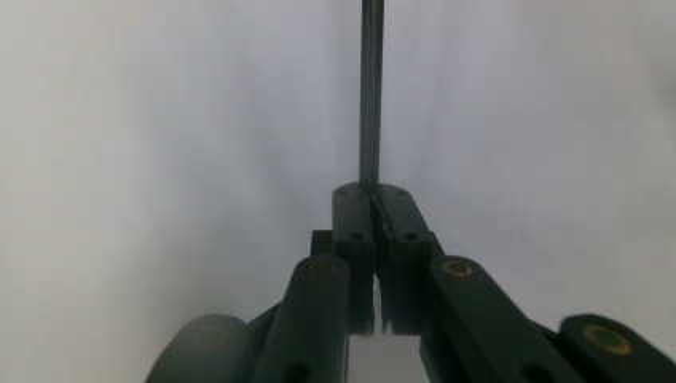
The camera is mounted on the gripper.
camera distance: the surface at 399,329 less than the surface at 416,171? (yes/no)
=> yes
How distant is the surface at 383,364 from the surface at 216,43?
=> Approximately 5.2 inches.
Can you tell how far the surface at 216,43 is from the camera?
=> Estimated at 4.9 inches.
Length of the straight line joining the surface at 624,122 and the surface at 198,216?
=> Around 6.0 inches, point to point.
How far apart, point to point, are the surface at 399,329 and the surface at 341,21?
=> It comes to 4.0 inches.
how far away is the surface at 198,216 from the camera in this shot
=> Roughly 5.1 inches.
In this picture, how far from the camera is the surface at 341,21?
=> I'd estimate 4.7 inches.
